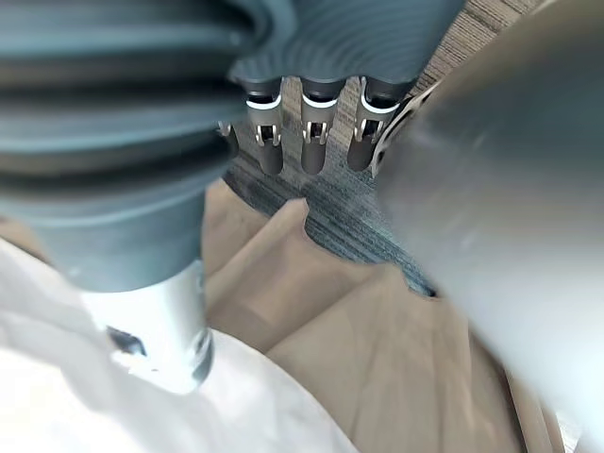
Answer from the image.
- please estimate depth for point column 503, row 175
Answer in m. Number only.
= 0.069
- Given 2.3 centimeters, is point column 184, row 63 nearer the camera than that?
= no
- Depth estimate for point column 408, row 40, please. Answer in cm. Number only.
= 6.7
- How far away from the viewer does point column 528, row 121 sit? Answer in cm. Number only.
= 6.7
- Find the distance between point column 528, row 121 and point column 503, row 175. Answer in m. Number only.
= 0.013
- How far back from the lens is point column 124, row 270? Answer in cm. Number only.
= 6.1
